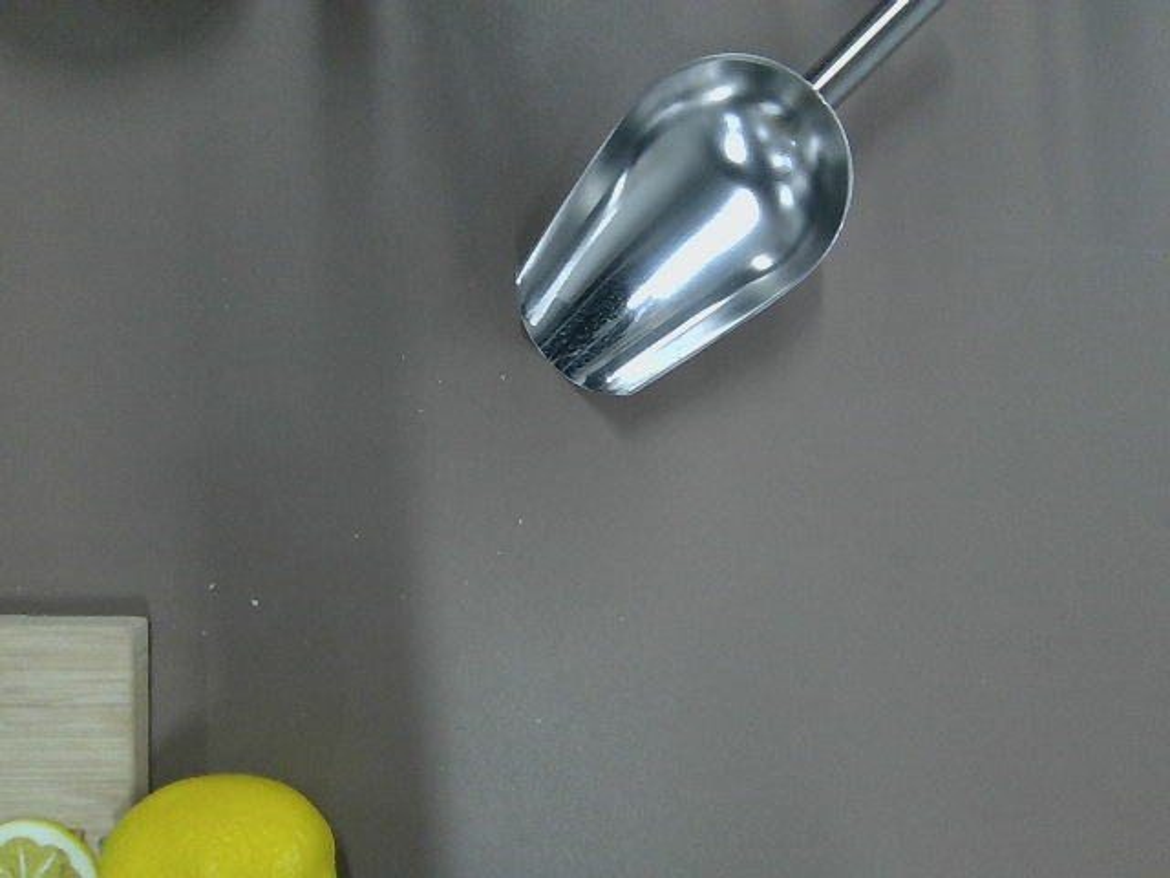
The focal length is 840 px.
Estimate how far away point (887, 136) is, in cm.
37.5
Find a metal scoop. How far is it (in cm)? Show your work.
Position in the image: (708, 205)
Edges: (638, 101), (831, 246)
Apparent size = sqrt((831 - 638)^2 + (246 - 101)^2) = 241 px
Real size: about 9.6 cm
Distance from the camera = focal length * real size / apparent size = 840 * 9.6 / 241 = 33.5 cm
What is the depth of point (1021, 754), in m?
0.379
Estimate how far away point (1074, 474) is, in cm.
38.0
